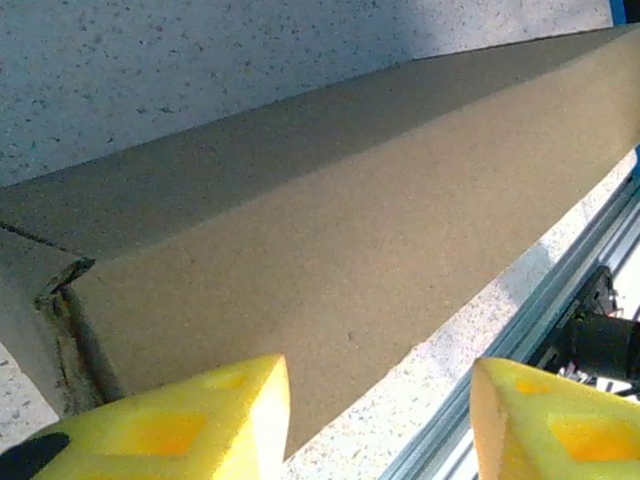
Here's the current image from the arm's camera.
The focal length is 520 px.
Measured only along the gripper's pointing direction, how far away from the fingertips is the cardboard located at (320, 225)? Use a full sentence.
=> For the fingertips to be even with the cardboard located at (320, 225), the arm must advance 2.9 centimeters.
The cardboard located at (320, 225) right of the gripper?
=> no
